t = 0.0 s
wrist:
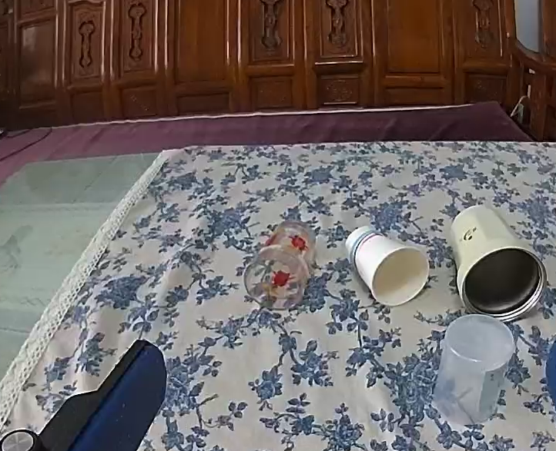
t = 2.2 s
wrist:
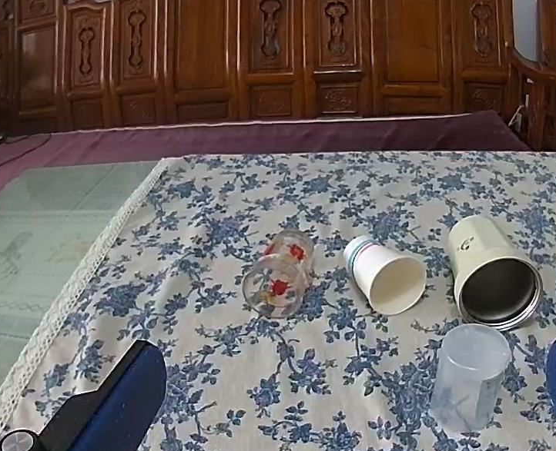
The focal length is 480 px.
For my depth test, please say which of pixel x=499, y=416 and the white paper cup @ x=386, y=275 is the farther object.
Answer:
the white paper cup @ x=386, y=275
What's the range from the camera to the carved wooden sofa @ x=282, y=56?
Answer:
about 58.9 inches
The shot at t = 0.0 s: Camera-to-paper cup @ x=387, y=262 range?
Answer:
about 18.7 inches
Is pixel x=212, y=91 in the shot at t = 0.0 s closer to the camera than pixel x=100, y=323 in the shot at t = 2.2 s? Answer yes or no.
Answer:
no
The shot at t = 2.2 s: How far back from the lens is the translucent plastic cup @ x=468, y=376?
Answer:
about 12.6 inches
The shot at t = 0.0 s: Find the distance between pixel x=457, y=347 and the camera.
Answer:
about 12.9 inches
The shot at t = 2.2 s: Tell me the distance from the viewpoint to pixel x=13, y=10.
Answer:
about 62.3 inches
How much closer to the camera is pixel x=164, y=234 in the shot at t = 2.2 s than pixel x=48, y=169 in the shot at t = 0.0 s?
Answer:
10.6 inches
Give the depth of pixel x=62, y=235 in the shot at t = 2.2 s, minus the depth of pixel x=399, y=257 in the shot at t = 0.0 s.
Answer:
9.8 inches
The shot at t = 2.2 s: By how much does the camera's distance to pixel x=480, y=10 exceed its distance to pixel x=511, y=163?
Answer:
about 20.4 inches
